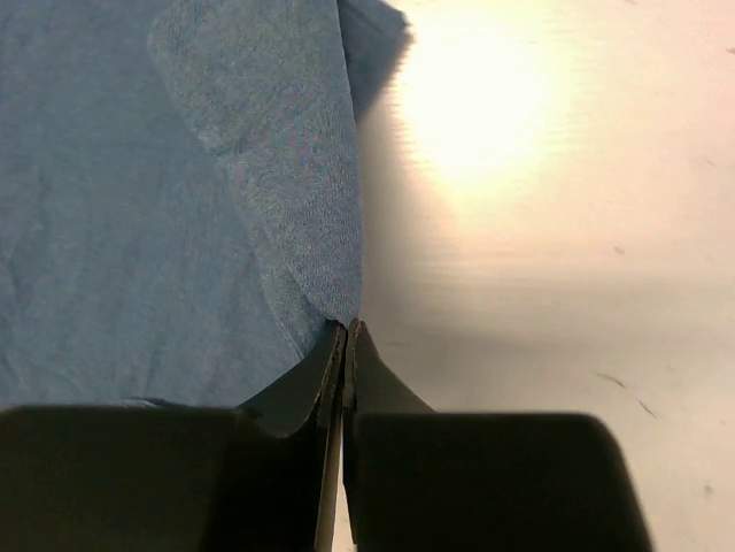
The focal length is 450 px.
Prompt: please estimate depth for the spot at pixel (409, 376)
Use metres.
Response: It's 0.251 m away.

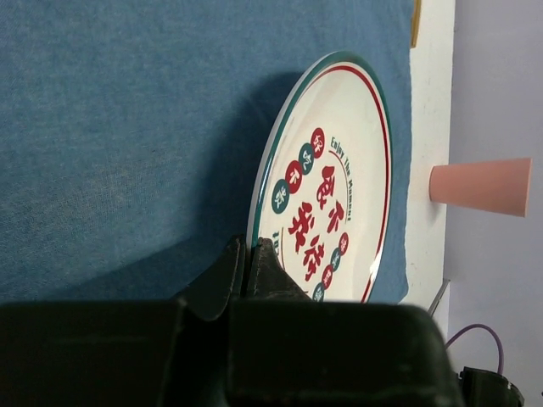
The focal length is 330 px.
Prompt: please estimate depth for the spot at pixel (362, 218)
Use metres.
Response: It's 0.278 m away.

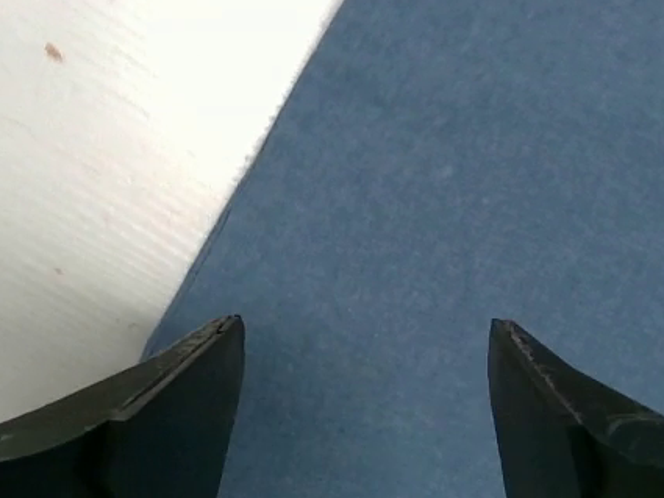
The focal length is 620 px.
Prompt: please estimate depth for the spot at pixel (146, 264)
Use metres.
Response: It's 0.243 m away.

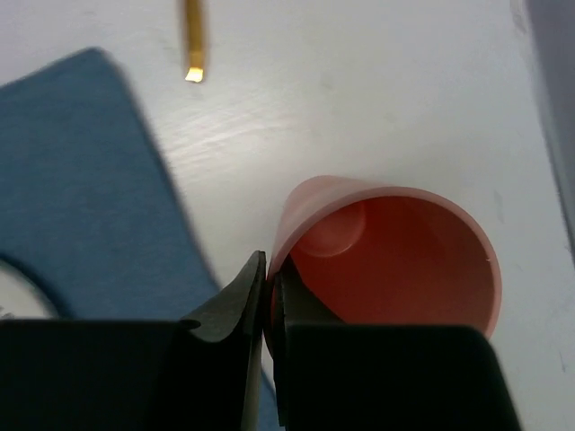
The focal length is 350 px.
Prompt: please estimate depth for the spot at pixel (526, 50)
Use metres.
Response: It's 0.293 m away.

